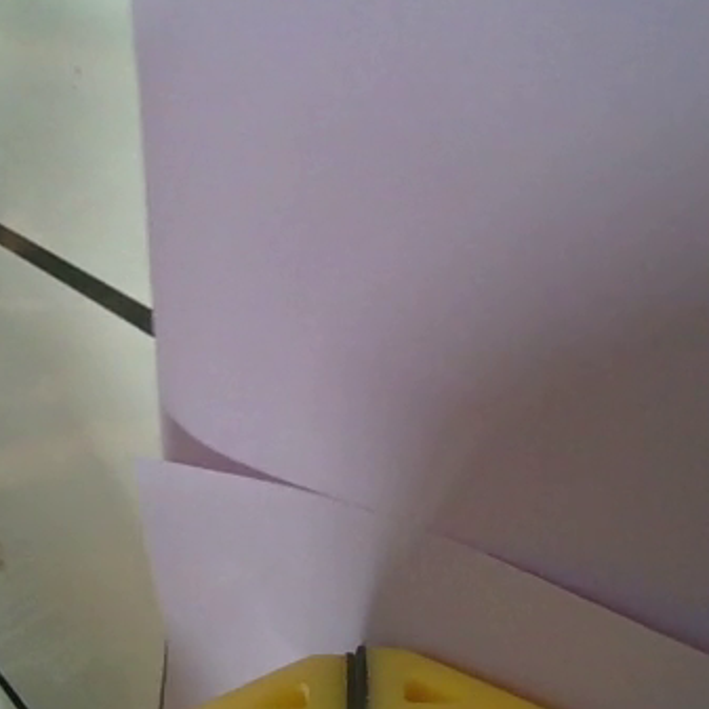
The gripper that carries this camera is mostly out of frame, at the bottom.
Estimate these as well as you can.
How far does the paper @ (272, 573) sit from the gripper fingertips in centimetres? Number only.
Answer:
2.4
